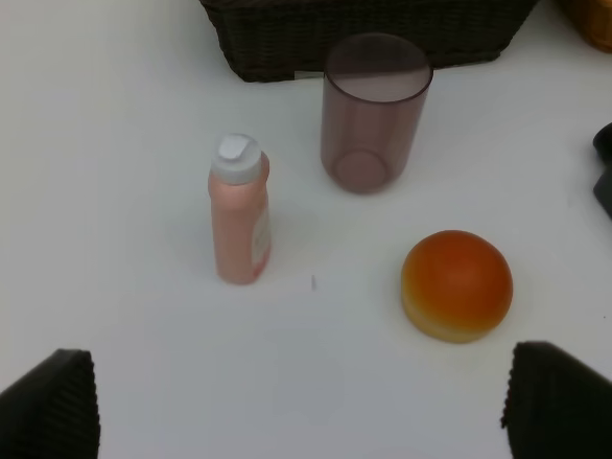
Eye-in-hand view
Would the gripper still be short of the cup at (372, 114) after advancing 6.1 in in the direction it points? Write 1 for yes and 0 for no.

1

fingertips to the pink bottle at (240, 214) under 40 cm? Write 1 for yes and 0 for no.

1

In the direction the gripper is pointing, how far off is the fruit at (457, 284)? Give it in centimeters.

22.0 cm.

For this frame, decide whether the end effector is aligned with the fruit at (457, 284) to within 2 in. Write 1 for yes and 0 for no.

0

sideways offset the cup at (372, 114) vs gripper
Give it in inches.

Right 2.1 in.

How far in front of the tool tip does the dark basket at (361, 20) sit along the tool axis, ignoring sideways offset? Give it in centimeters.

39.9 cm.

